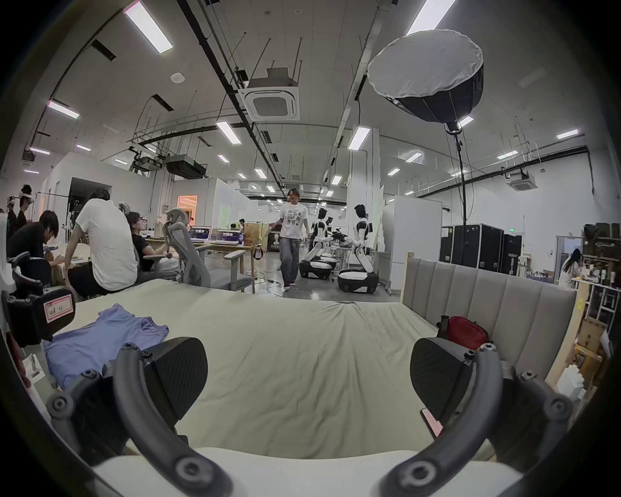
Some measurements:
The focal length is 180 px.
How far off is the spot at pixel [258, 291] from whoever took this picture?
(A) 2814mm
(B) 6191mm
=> A
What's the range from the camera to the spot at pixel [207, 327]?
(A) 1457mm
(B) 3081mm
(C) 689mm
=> C
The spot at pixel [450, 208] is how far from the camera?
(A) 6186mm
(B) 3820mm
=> A
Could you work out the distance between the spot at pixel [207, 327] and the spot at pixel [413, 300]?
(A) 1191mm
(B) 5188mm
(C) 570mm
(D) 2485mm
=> A
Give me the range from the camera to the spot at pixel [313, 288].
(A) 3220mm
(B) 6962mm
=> A
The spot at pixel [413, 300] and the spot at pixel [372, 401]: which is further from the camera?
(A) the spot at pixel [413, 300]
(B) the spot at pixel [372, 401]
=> A
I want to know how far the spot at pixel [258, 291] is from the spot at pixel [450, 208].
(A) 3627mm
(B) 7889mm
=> B
